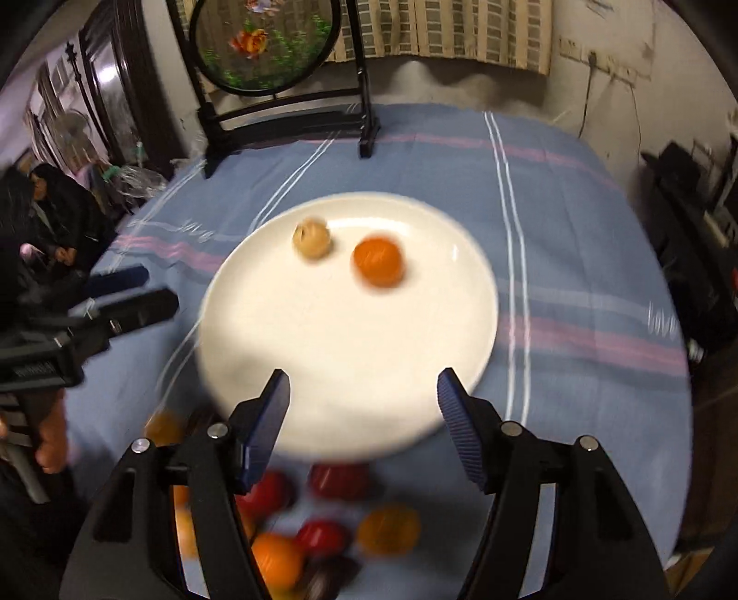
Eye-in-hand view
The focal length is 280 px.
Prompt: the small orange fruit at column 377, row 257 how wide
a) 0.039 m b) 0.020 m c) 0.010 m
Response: a) 0.039 m

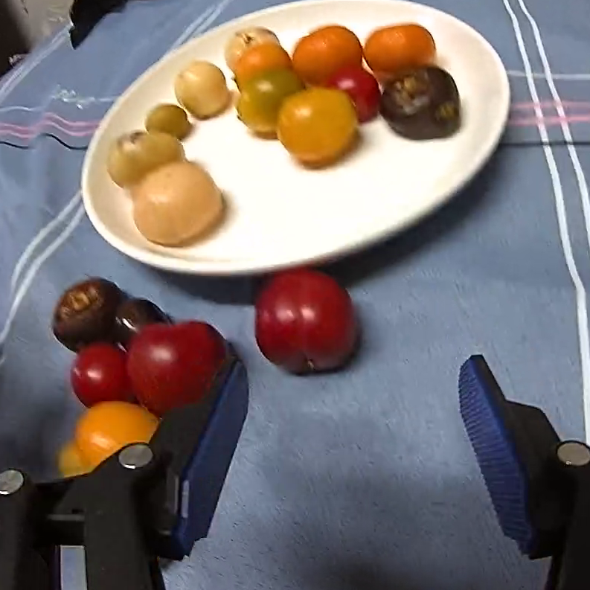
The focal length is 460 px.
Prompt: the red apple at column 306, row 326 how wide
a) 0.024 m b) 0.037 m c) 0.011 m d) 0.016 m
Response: b) 0.037 m

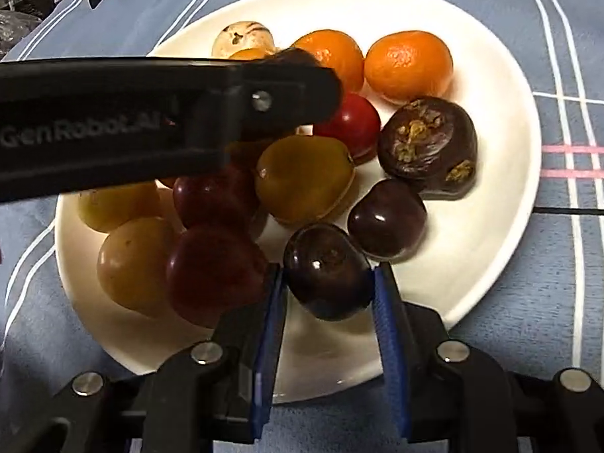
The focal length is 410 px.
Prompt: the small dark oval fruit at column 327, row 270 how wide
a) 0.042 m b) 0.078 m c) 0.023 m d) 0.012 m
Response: c) 0.023 m

